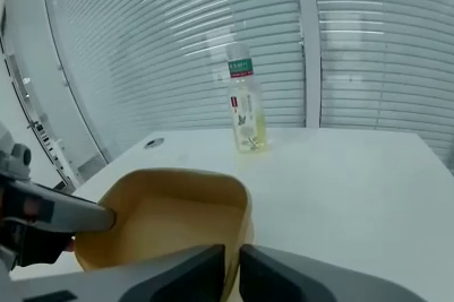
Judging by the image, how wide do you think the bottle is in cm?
5.1 centimeters.
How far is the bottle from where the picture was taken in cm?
28.1 centimeters.
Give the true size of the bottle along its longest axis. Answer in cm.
18.6 centimeters.
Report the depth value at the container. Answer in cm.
17.8 centimeters.
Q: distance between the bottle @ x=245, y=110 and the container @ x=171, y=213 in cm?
19.8 centimeters.
